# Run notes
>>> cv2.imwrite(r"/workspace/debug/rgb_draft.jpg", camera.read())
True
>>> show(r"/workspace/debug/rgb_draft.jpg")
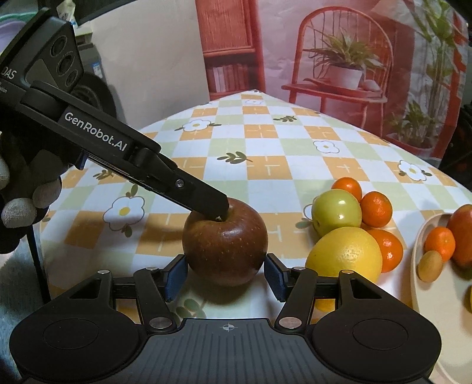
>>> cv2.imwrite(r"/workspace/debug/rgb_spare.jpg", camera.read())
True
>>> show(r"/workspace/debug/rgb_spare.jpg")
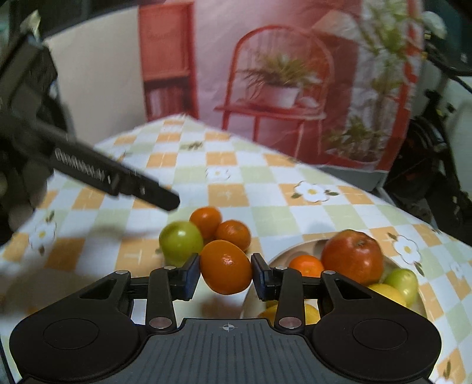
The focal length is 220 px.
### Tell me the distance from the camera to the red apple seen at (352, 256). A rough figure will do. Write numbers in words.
One hundred sixty-seven millimetres.

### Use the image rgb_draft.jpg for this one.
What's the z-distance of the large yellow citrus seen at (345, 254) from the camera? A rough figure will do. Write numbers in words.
One hundred twenty-three millimetres.

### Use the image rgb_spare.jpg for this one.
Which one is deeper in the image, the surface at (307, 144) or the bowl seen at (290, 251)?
The surface at (307, 144).

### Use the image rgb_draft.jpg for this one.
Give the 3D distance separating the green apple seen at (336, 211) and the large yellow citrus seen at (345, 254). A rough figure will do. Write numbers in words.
Fifty millimetres.

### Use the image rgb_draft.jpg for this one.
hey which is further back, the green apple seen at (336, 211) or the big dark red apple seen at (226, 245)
The green apple.

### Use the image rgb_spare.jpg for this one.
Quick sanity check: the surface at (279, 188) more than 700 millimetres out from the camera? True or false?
False.

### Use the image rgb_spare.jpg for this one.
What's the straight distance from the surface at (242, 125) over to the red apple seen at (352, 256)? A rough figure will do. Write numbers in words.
Seven hundred eighty-one millimetres.

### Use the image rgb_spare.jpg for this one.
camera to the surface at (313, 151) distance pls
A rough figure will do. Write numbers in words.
Nine hundred twenty-seven millimetres.

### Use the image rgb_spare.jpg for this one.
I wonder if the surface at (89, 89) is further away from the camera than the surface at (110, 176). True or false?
True.

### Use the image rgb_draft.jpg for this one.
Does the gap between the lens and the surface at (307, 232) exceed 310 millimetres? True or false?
False.

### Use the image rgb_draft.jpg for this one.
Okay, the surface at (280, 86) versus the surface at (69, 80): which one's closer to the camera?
The surface at (69, 80).

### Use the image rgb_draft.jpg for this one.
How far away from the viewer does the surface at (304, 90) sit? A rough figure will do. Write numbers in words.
Seven hundred sixteen millimetres.

